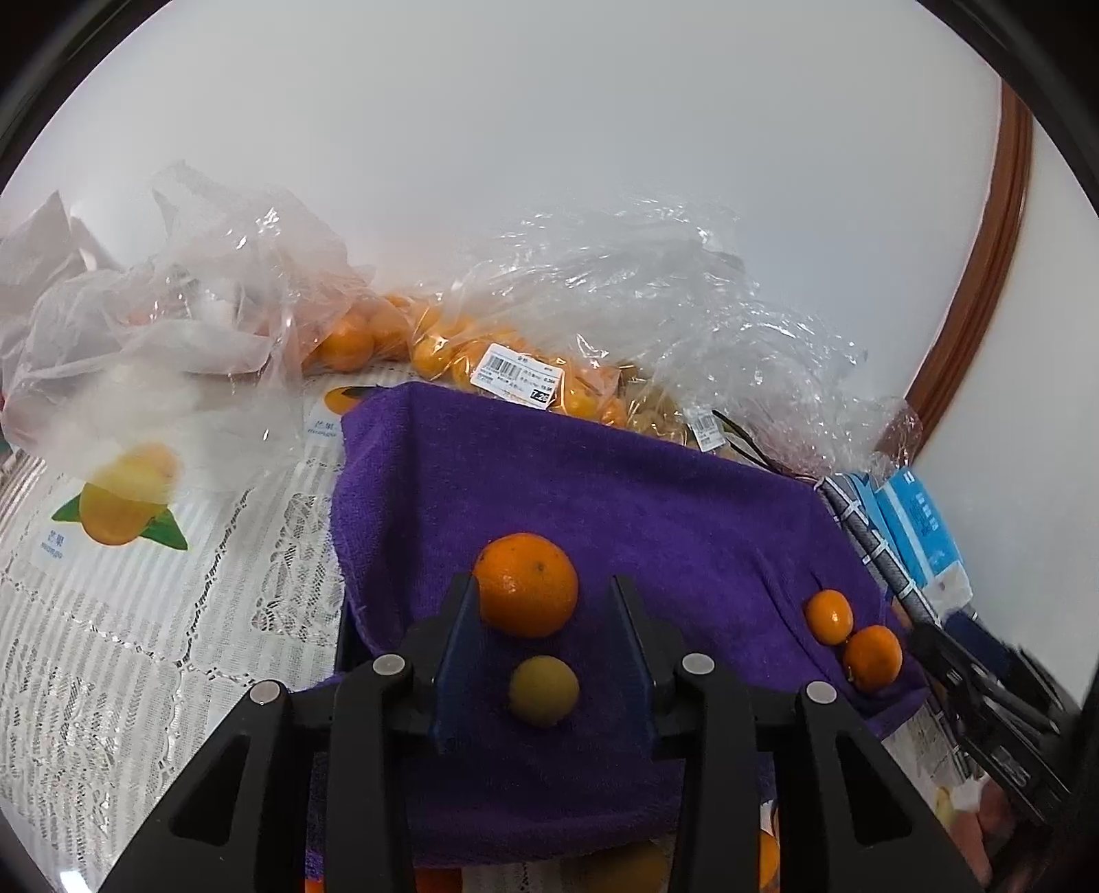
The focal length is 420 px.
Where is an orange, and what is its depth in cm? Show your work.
Location: (528, 584)
Endpoints: (516, 533), (537, 637)
Size in pixels = sqrt((537 - 516)^2 + (637 - 533)^2) = 106 px
Real size: about 4.1 cm
Depth = focal length * real size / size in pixels = 420 * 4.1 / 106 = 16.2 cm
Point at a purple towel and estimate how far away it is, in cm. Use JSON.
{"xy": [727, 547], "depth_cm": 25.6}
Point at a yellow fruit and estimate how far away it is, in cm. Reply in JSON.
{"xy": [543, 690], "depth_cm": 12.8}
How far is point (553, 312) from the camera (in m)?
0.33
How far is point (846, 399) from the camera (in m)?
0.48
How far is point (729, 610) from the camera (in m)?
0.21
